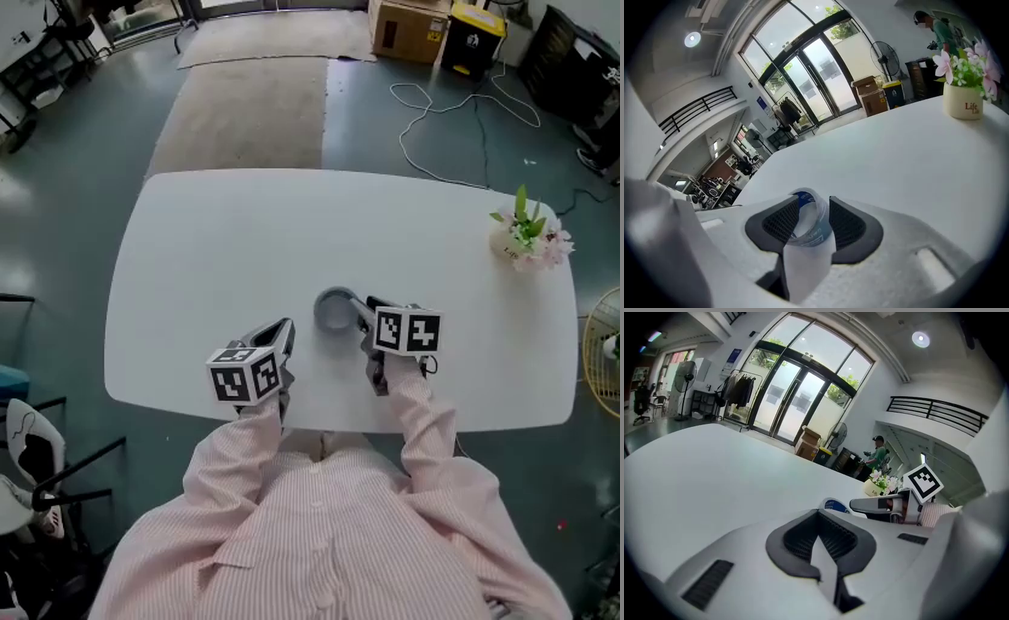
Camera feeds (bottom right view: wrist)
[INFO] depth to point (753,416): 2.2m
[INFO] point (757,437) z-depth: 2.2m
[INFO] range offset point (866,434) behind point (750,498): 2.8m
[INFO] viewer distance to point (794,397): 2.2m
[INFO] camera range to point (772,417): 2.4m
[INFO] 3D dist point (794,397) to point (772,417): 0.9m
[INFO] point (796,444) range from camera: 2.7m
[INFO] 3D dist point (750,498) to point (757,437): 2.7m
